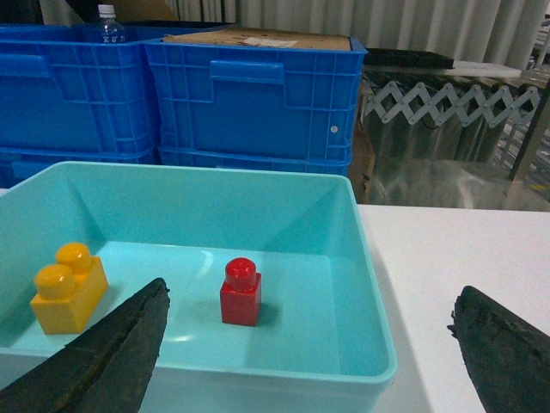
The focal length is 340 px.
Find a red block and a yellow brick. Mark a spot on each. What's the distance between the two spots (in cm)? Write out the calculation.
Red block: at (241, 293), depth ≈ 28.7 cm
Yellow brick: at (68, 286), depth ≈ 27.5 cm
Difference in the image plane ≈ 13.8 cm
Depth difference = 28.7 − 27.5 = 1.2 cm
Total distance = √(difference in the image plane² + depth difference²) = √(13.8² + 1.2²) = 13.9 cm
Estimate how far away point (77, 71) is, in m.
0.474
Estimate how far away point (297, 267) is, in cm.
38.1
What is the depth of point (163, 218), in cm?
39.4
